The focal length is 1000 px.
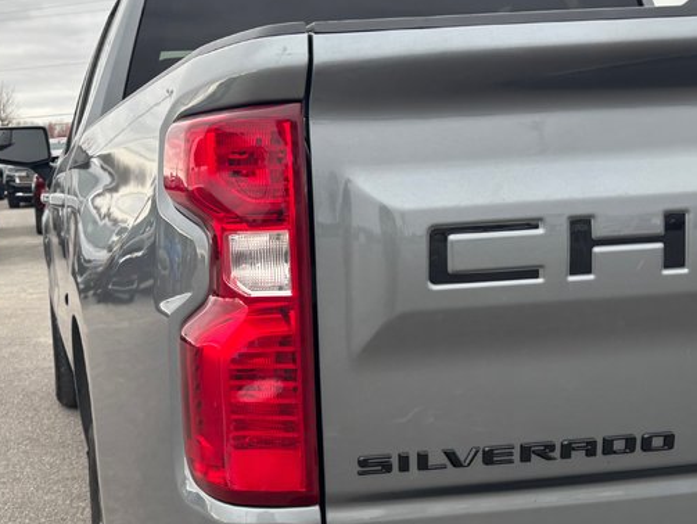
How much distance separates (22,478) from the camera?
4.59 meters

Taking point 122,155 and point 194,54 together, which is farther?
point 122,155

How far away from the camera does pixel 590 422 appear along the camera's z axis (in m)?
1.56

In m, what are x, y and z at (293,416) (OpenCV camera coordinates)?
(-0.08, 0.23, 1.48)

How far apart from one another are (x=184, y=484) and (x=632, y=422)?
2.32 feet

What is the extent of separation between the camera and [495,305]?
1.48m

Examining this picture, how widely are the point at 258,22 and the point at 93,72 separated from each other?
1.31 metres

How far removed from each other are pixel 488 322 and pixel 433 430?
0.18 metres

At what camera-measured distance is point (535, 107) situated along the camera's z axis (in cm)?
154

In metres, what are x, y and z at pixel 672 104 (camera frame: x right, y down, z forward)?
(0.48, -0.23, 1.58)

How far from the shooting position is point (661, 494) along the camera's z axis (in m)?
1.61

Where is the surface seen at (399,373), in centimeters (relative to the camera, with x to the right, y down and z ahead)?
(8, 17, 149)

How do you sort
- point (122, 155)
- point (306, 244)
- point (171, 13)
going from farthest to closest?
point (171, 13) > point (122, 155) > point (306, 244)

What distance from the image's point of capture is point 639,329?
1545 millimetres

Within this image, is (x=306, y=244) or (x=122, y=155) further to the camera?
(x=122, y=155)

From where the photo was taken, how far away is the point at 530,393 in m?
1.53

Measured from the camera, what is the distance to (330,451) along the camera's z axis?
4.86ft

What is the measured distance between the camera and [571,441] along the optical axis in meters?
1.56

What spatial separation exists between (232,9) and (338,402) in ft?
6.22

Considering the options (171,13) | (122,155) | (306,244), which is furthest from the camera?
(171,13)

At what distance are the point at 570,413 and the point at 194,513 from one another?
1.97 ft

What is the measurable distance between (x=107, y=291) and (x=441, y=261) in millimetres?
810
